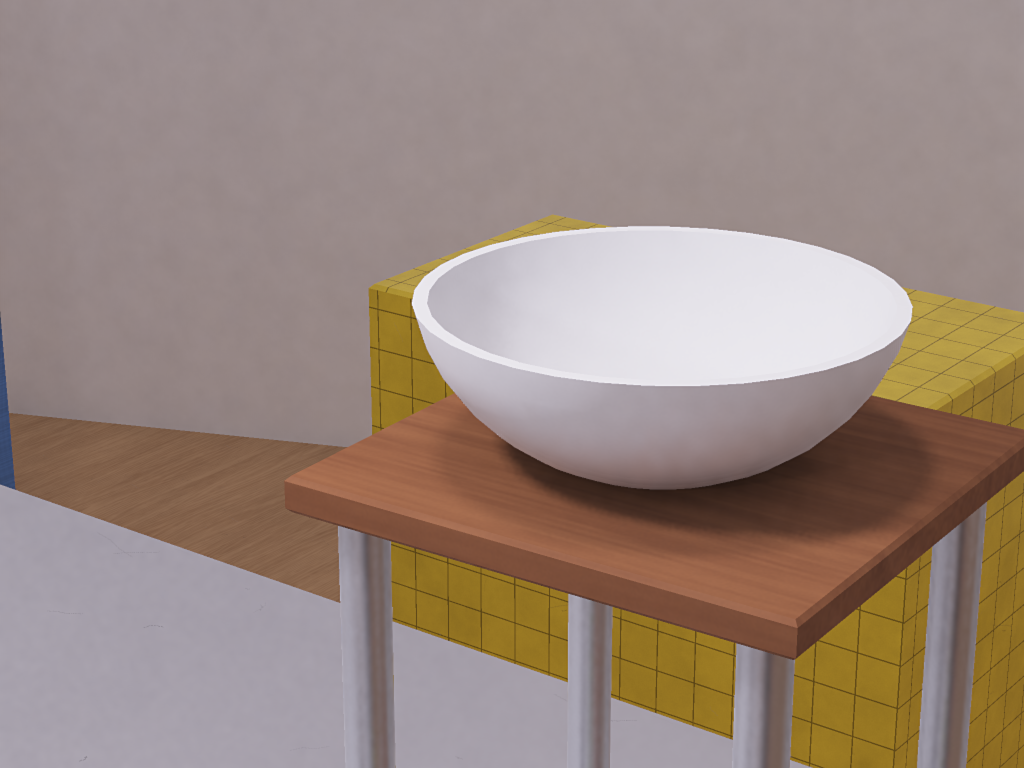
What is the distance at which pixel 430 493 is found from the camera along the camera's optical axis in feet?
1.47

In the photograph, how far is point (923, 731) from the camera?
1.638 ft

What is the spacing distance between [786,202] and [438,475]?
2.83m

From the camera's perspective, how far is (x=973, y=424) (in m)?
0.48

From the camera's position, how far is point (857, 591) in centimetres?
41.5

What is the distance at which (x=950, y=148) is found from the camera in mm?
3153

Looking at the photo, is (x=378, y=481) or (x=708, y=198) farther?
(x=708, y=198)

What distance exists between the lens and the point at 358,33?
3320 mm

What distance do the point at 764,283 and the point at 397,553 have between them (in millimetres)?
1752

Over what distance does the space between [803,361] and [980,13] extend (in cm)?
270.5

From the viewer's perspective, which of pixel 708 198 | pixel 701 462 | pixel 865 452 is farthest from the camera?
pixel 708 198

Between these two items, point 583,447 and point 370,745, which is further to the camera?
point 370,745

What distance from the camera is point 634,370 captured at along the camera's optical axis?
0.50m

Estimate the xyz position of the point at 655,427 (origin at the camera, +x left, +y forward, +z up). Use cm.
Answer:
(-2.6, 41.9, -0.8)

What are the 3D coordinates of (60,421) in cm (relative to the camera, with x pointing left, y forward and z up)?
(72.9, 366.5, -6.1)

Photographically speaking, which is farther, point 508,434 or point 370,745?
point 370,745

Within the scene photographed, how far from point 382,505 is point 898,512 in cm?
10.0

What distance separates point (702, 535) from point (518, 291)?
0.09 meters

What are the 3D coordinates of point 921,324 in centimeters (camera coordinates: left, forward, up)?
(-36.8, 203.9, 5.3)

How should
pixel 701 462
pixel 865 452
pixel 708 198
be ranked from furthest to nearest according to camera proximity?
pixel 708 198 → pixel 865 452 → pixel 701 462

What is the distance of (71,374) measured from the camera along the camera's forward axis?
3.65m

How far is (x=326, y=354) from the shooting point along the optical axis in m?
3.51

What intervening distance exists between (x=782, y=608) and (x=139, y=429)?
3295 mm
